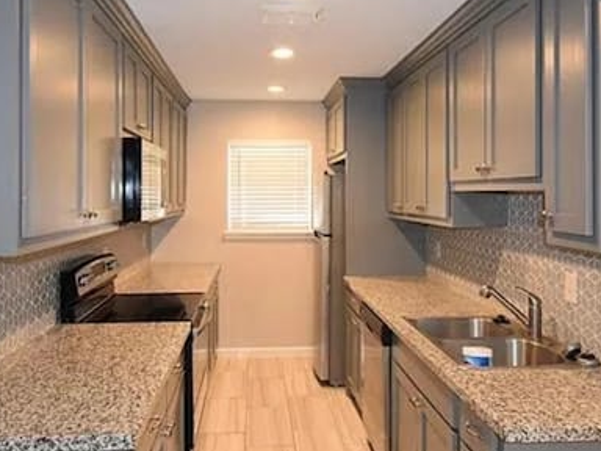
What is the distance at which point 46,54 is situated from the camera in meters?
1.72

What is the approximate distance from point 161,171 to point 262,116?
195 centimetres

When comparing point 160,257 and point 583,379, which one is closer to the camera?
point 583,379

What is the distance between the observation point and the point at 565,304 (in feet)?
8.39

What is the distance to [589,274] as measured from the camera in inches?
93.0

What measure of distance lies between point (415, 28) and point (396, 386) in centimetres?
183

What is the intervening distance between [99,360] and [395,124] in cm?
267

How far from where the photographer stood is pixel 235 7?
102 inches

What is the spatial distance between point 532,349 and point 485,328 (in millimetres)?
338

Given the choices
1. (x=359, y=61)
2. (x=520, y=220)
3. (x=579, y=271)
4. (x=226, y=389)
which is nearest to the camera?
(x=579, y=271)

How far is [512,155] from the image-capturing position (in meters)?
2.28

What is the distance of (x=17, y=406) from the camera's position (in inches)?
69.7

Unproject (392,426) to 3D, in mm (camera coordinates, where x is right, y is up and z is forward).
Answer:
(469, -1035, 3052)

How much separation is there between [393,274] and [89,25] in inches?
114

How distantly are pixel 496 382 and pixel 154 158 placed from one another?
2111mm

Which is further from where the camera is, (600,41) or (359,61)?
(359,61)

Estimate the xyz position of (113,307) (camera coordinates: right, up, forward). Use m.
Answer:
(-1.11, -0.48, 3.39)

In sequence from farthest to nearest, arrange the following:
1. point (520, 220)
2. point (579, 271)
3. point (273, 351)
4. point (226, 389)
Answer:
1. point (273, 351)
2. point (226, 389)
3. point (520, 220)
4. point (579, 271)

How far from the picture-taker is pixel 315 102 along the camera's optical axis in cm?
535

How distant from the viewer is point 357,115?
431cm

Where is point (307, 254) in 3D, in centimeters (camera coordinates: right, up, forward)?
(6, -27, 546)

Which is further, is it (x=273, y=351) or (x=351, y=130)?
(x=273, y=351)

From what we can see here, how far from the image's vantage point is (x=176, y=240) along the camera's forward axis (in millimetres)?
5331
